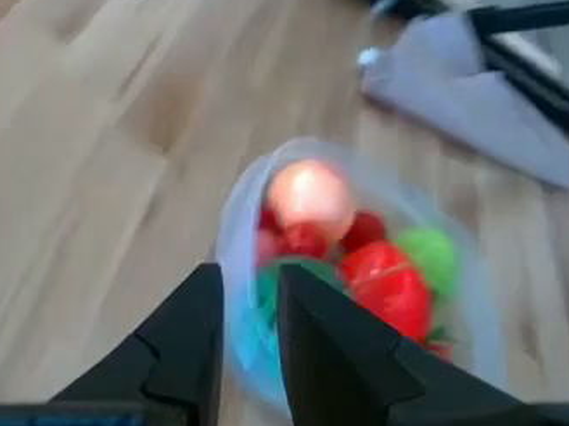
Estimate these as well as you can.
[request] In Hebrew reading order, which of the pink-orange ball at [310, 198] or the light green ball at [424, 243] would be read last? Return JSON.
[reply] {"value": "the pink-orange ball"}
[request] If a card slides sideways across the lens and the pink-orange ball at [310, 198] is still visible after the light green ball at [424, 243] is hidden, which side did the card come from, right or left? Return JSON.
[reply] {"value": "right"}
